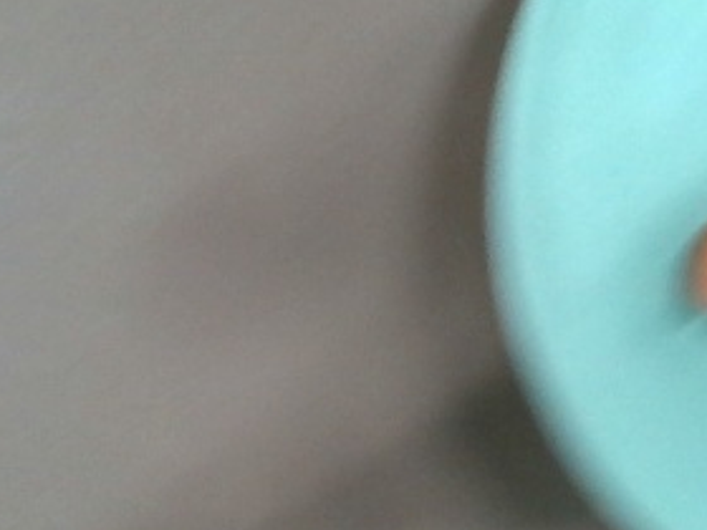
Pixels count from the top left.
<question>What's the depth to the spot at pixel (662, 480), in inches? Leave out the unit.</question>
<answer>8.2</answer>
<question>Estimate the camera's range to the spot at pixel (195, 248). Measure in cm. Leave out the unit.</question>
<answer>20.8</answer>
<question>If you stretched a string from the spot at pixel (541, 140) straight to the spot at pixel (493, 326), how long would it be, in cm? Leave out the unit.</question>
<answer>4.3</answer>
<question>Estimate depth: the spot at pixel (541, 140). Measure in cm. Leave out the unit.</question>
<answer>20.0</answer>
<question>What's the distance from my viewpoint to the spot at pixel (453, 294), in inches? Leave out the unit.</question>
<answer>8.5</answer>
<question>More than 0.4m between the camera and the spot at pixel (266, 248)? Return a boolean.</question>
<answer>False</answer>
